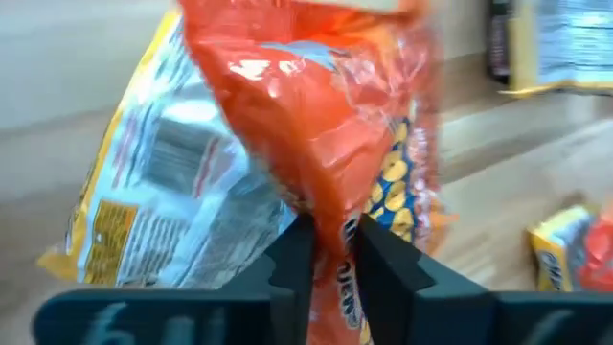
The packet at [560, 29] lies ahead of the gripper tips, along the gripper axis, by 10 centimeters.
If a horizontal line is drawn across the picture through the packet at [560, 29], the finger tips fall below it.
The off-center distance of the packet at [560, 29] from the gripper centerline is 14 centimeters to the right.
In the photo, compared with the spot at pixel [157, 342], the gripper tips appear higher.
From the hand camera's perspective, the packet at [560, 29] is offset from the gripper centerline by 7 centimeters up.
